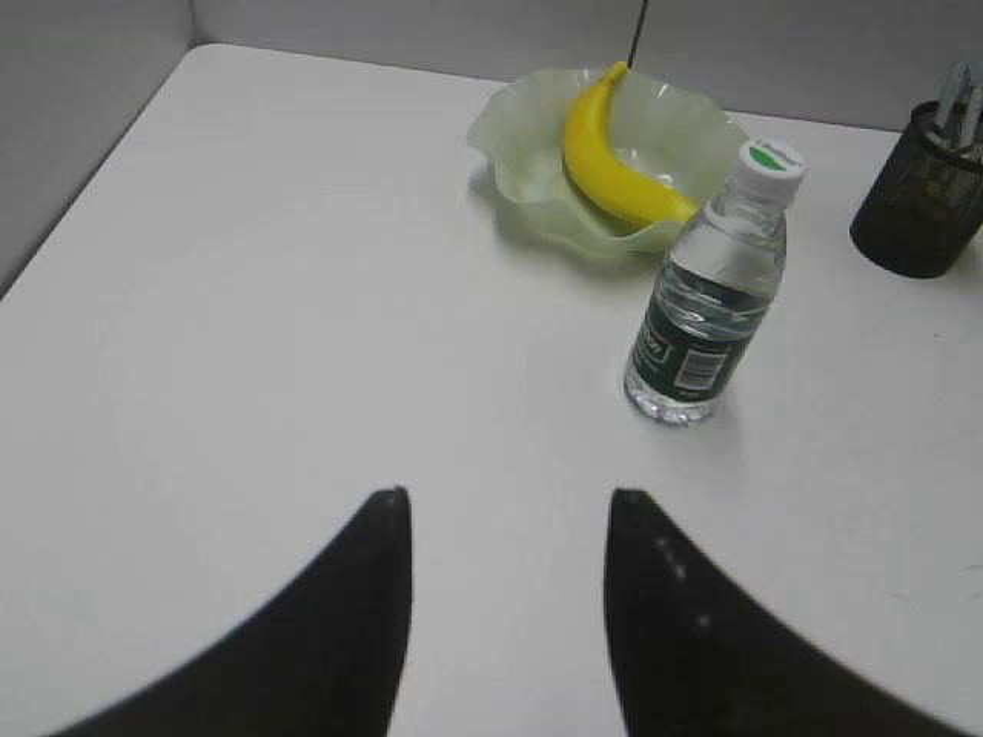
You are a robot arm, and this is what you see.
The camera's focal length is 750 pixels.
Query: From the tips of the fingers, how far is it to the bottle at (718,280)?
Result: It measures 28.0 cm.
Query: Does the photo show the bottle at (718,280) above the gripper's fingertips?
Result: Yes.
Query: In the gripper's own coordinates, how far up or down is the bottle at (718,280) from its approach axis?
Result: The gripper should go 2.9 cm down.
